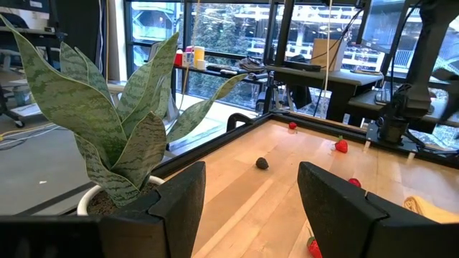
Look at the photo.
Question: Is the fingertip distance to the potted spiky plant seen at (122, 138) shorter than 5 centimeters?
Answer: no

